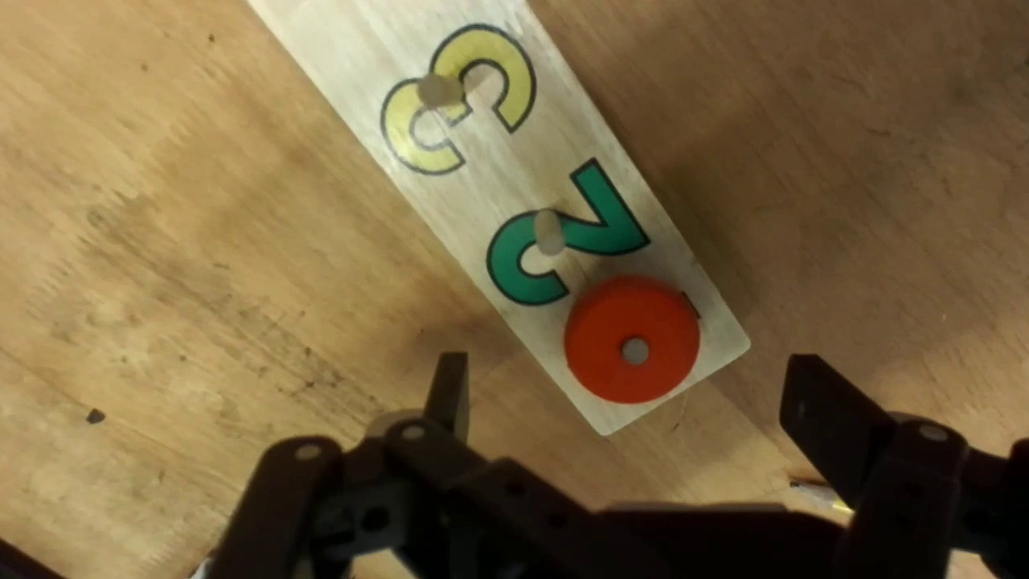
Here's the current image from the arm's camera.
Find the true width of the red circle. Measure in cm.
3.6 cm
